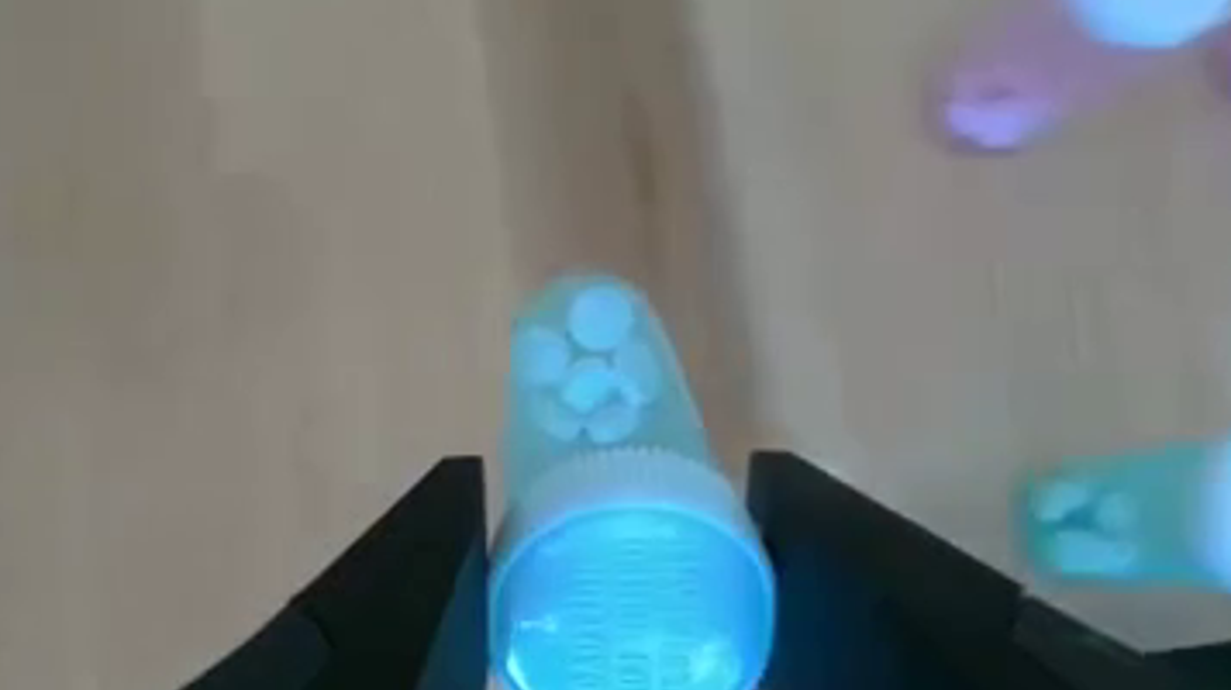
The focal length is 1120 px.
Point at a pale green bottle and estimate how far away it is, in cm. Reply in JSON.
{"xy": [622, 570], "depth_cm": 9.4}
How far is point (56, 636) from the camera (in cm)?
34.7
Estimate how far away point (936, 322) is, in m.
0.227
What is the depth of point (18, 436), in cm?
35.8
